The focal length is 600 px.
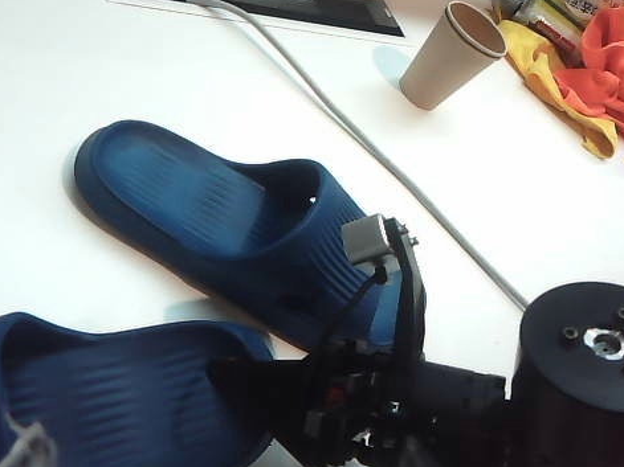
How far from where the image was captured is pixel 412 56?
74.0 cm

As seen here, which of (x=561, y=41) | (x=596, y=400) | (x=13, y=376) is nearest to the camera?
(x=596, y=400)

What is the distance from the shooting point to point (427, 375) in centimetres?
29.5

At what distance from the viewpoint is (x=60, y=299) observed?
14.06 inches

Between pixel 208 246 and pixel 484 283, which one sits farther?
pixel 484 283

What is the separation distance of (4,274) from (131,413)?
0.12m

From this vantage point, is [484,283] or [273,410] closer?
[273,410]

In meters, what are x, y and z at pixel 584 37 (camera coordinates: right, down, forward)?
(0.379, -0.273, 0.856)

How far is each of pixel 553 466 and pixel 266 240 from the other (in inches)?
9.73

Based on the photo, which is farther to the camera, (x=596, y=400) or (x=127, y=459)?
(x=127, y=459)

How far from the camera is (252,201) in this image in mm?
447

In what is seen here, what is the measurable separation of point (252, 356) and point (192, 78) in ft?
0.90

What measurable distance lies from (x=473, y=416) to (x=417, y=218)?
31.2cm

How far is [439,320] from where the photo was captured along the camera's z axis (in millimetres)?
516

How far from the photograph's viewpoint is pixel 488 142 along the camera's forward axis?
0.72 meters

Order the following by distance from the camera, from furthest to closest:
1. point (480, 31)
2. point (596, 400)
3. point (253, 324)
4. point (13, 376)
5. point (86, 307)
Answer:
point (480, 31)
point (253, 324)
point (86, 307)
point (13, 376)
point (596, 400)

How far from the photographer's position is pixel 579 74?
0.86 metres

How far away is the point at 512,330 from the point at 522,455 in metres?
0.31

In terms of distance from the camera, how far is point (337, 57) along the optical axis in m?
0.66

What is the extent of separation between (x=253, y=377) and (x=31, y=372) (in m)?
0.12

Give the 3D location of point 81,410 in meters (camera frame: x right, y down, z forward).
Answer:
(-0.117, 0.090, 0.303)

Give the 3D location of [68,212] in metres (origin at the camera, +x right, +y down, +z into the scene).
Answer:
(-0.161, -0.014, 0.390)

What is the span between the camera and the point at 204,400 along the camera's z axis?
1.113ft
